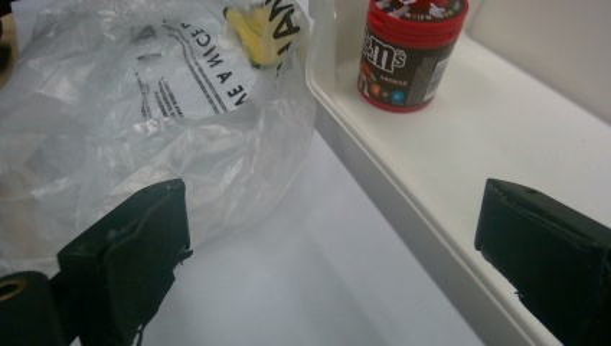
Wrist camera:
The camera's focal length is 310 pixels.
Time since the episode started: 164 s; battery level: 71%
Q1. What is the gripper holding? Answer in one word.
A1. Nothing

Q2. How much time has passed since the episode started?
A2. 164 seconds have passed since the episode started.

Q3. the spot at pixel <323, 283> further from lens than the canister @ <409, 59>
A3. nope

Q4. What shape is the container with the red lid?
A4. Round, like a cylinder

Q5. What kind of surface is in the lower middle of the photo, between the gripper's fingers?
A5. A plain white surface

